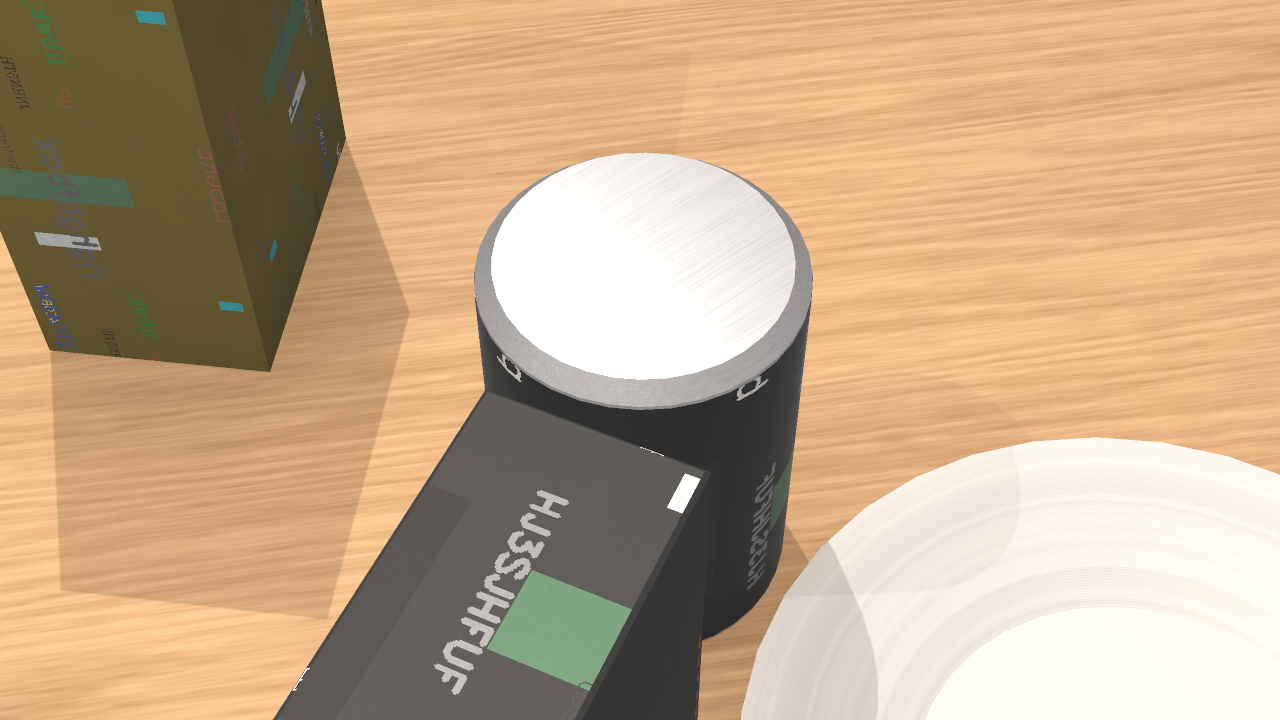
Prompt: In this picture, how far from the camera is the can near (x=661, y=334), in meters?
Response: 0.366 metres

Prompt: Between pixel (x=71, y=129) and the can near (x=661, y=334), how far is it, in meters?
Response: 0.167 metres

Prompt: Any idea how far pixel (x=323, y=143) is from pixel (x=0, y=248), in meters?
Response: 0.103 metres

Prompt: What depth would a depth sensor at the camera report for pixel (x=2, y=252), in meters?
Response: 0.529 metres

